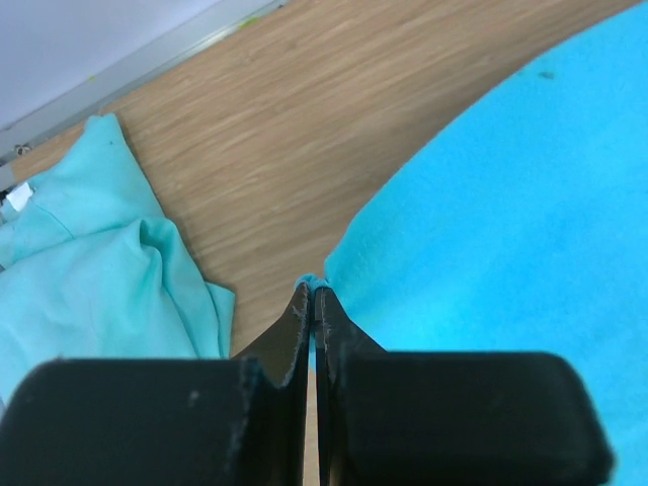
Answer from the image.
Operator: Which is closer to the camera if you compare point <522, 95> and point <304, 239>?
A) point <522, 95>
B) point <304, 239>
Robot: A)
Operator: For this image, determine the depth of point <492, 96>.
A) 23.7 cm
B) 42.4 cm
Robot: A)
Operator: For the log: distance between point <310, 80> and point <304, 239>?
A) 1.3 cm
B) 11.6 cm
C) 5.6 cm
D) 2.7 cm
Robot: B)
